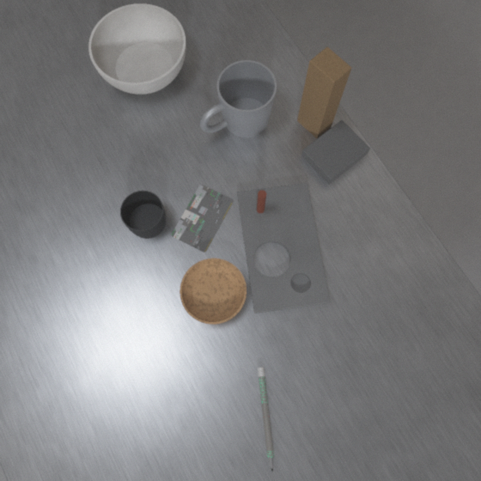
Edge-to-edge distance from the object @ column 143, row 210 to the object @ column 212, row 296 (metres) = 0.066 meters
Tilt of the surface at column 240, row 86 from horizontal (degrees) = 85°
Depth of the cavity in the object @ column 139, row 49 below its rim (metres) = 0.051 meters
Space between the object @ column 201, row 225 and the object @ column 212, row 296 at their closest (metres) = 0.021 meters
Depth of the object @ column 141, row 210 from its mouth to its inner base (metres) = 0.039 meters
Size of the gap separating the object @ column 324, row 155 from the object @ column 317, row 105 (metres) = 0.005 meters
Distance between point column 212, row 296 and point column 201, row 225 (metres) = 0.101 meters
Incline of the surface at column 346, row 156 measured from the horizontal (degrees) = 0°
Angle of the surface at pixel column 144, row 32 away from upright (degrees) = 34°
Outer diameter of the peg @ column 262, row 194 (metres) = 0.011 meters
